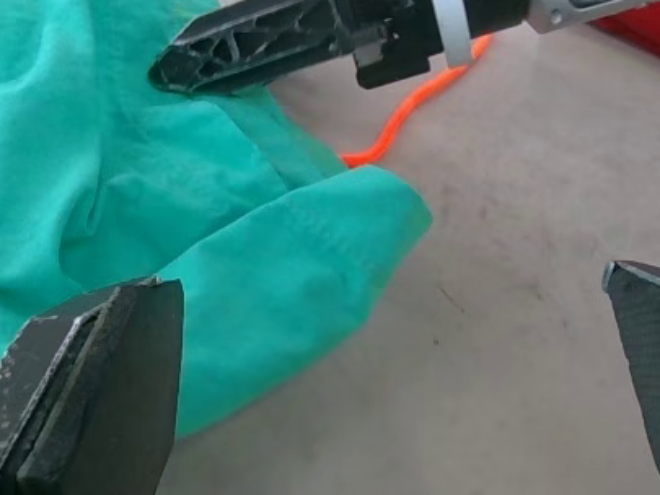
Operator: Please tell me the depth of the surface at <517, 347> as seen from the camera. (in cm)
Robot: 22.4 cm or so.
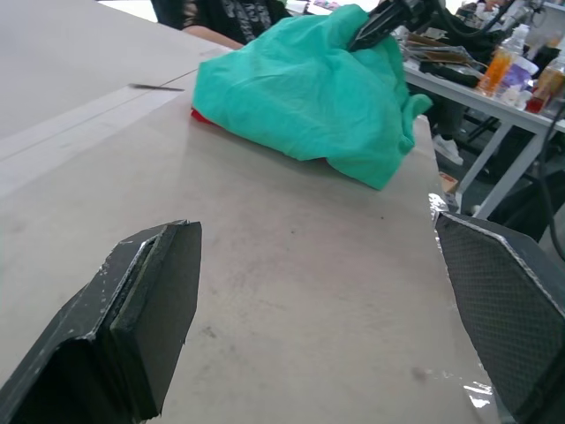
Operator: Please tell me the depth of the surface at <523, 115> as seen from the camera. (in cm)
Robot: 104.2 cm or so.
